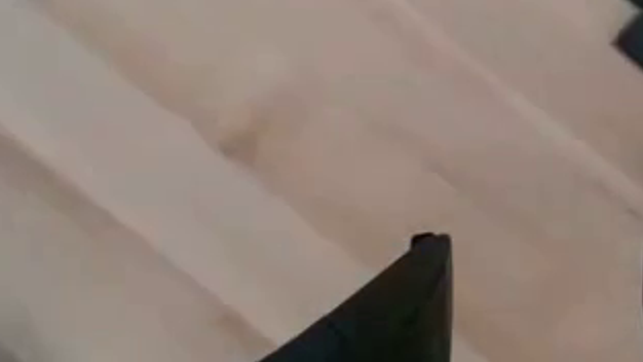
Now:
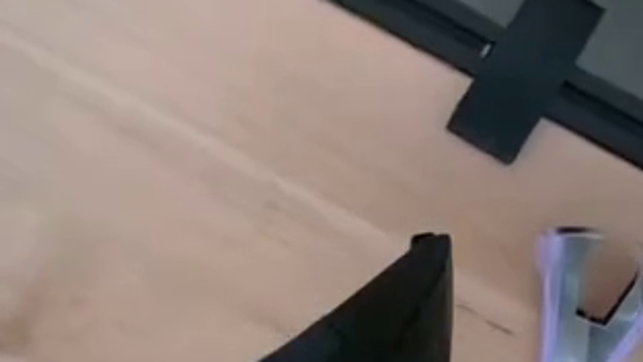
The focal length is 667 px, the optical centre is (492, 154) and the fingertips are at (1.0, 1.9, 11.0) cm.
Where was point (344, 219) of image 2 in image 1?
[518, 101]
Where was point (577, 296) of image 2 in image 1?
out of view
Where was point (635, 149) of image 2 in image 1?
out of view
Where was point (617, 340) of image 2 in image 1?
out of view
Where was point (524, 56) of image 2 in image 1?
out of view
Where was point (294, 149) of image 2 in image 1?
[490, 39]
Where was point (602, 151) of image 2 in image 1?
out of view
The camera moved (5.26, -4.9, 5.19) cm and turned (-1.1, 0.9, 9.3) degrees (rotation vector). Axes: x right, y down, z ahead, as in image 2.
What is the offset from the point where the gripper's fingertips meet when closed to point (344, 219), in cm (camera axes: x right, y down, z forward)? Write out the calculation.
Match in image 1: (518, 101)
Lens distortion: small
With the camera's turn undone = (518, 101) rotated by (1.1, -0.9, -9.3) degrees = (498, 86)
Disparity in x = 498 - 344 = 154 px
Pixels from centre = 498 - 492 = 6 px
Depth = (focal length * move right - pixels from centre * move ahead) / disparity = (667 * 5.26 - 6 * 5.19) / 154 = (3508.42 - 31.14) / 154 = 3477.28 / 154 = 22.6 cm
Right of the camera = (x - centre x) * depth / focal length = (344 - 492) * 22.6 / 667 = -5.0 cm
Down from the camera = (y - centre y) * depth / focal length = (219 - 154) * 22.6 / 667 = 2.2 cm
Offset = (right, down, depth) - fingertips = (-5.0, 2.2, 22.6) - (1.0, 1.9, 11.0) = (-6.0, 0.3, 11.6) cm
Between the fingers? no
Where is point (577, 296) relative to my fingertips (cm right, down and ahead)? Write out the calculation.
Match in image 1: out of view, so can't triangulate
Estimated depth: about 20.8 cm
Right of the camera = (x - centre x) * depth / focal length = (577 - 492) * 20.8 / 667 = 2.7 cm
Down from the camera = (y - centre y) * depth / focal length = (296 - 154) * 20.8 / 667 = 4.4 cm
Offset = (right, down, depth) - fingertips = (2.7, 4.4, 20.8) - (1.0, 1.9, 11.0) = (1.7, 2.5, 9.8) cm
Between the fingers? no
